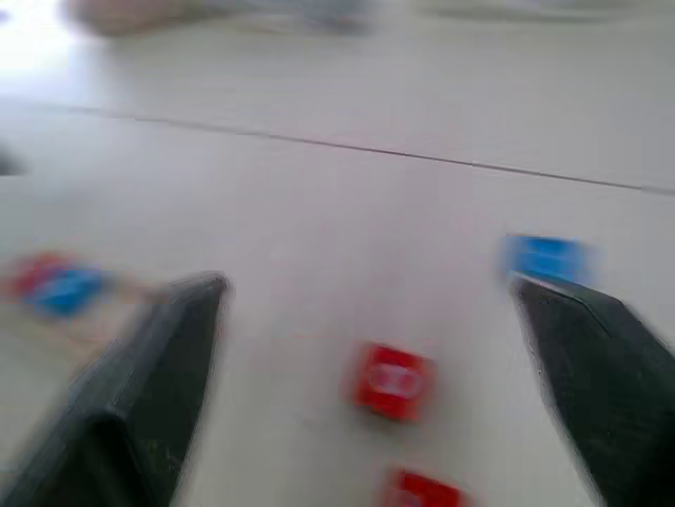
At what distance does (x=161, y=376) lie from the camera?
0.064m

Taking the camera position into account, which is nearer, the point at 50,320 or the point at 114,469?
the point at 114,469

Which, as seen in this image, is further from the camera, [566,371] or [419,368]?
[419,368]

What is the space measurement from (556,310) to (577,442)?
2.4cm

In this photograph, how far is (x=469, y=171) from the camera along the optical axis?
0.820 ft

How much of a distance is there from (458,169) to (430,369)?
134 millimetres

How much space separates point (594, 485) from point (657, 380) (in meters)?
0.023

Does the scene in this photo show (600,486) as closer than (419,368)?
Yes

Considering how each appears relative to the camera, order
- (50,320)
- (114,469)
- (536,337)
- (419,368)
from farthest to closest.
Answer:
(50,320)
(419,368)
(536,337)
(114,469)

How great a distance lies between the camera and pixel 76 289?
0.836ft

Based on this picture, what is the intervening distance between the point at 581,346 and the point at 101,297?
0.828ft

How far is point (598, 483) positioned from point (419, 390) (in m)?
0.098

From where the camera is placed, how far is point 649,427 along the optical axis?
60 millimetres

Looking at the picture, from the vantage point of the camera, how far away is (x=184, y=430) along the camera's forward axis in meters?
0.071

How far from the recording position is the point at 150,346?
6.5 centimetres

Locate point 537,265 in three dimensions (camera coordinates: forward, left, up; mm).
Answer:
(196, -97, -6)

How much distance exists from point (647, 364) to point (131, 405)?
0.075 meters

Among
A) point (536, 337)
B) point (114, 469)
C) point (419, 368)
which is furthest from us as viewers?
point (419, 368)

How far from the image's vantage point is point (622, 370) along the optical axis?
6.5 cm

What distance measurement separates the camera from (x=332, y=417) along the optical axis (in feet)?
0.540

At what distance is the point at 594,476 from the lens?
7.0cm

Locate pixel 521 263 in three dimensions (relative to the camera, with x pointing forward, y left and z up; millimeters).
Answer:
(200, -91, -5)

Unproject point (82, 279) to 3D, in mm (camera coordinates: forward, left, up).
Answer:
(259, 156, -17)
